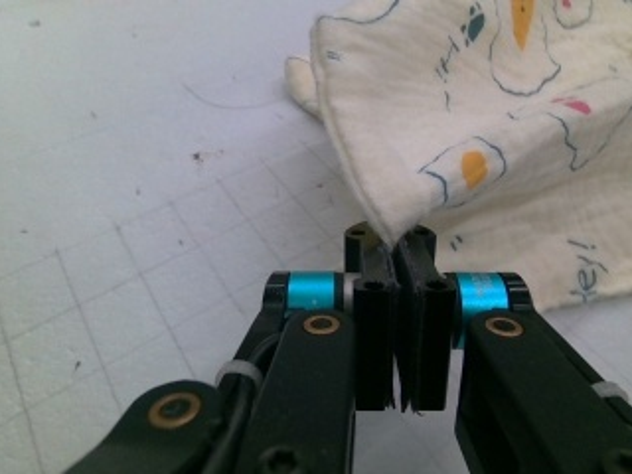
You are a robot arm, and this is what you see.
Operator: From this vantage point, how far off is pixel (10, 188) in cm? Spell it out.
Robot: Seventeen centimetres.
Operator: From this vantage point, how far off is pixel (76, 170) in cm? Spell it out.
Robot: Seventeen centimetres.
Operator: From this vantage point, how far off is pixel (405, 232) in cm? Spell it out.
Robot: Eleven centimetres.
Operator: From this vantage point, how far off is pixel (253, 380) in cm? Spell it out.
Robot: Seven centimetres.
